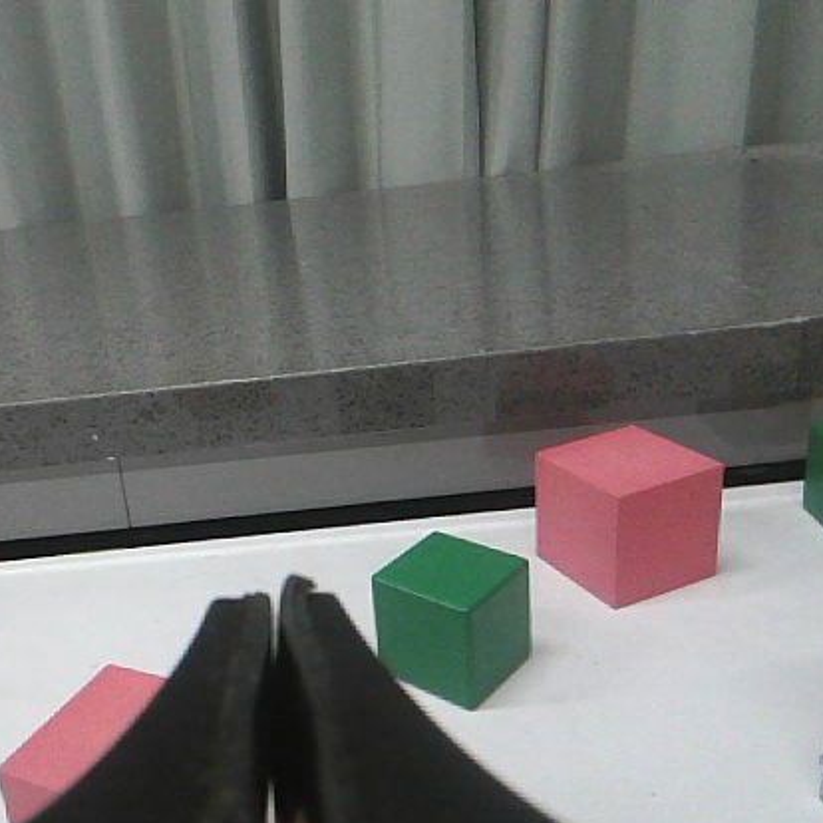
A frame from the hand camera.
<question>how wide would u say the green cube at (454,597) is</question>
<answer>around 6.6 cm</answer>
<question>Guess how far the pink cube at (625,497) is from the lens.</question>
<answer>around 43.9 cm</answer>
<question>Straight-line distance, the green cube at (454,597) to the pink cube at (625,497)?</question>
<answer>around 10.2 cm</answer>
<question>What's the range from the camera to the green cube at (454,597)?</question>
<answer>around 39.6 cm</answer>
